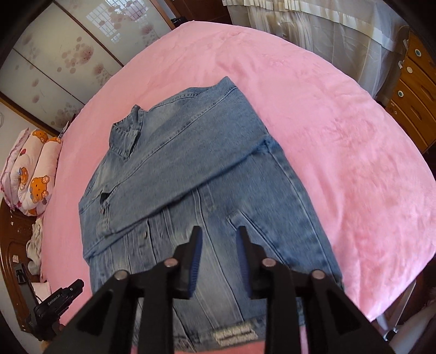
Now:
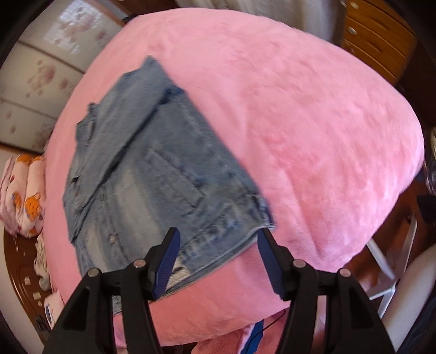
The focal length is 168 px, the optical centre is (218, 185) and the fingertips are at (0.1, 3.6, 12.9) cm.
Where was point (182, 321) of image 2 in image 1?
out of view
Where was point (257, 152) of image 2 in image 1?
[346, 243]
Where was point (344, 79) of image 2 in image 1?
[413, 182]
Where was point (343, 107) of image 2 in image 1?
[408, 212]
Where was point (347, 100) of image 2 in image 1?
[412, 205]
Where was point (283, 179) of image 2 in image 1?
[357, 268]
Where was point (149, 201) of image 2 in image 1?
[224, 268]
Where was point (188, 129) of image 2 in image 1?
[290, 204]
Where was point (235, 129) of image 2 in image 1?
[333, 217]
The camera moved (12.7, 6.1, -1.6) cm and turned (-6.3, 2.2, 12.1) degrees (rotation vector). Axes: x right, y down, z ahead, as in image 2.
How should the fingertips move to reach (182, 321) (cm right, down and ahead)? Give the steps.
Match in image 1: out of view, so can't triangulate
Estimated depth: about 19.9 cm
Right of the camera: about -5.9 cm
Down from the camera: about 21.9 cm
Offset = (right, down, depth) - fingertips = (-5.9, 21.9, 19.9) - (0.1, 3.6, 12.9) = (-6.0, 18.3, 7.0) cm
Between the fingers? no
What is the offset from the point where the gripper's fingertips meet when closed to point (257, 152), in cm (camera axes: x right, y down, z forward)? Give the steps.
Match in image 1: (346, 243)
Lens distortion: too large to triangulate
Estimated depth: about 18.8 cm
Right of the camera: about 4.4 cm
Down from the camera: about -3.9 cm
Offset = (right, down, depth) - fingertips = (4.4, -3.9, 18.8) - (0.1, 3.6, 12.9) = (4.3, -7.5, 5.9) cm
Between the fingers? no
